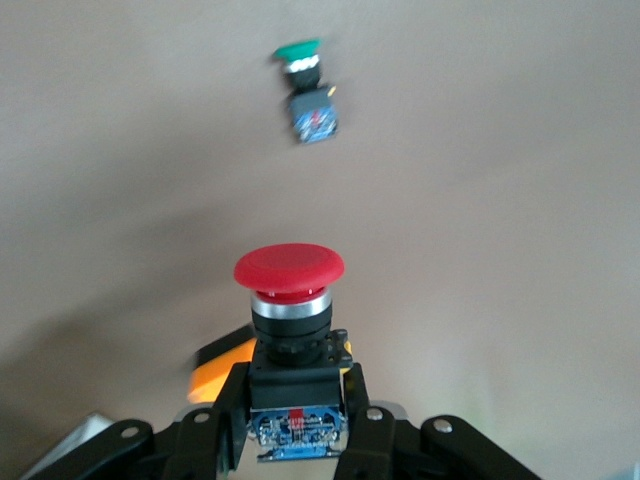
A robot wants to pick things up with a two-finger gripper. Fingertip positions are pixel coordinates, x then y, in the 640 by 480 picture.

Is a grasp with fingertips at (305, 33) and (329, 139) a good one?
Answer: Yes

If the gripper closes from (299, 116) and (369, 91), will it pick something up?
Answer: No

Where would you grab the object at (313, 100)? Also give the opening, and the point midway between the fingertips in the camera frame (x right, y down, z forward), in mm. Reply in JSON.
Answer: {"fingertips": [[274, 99], [340, 84]], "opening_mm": 59, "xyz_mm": [-12, -129, 334]}

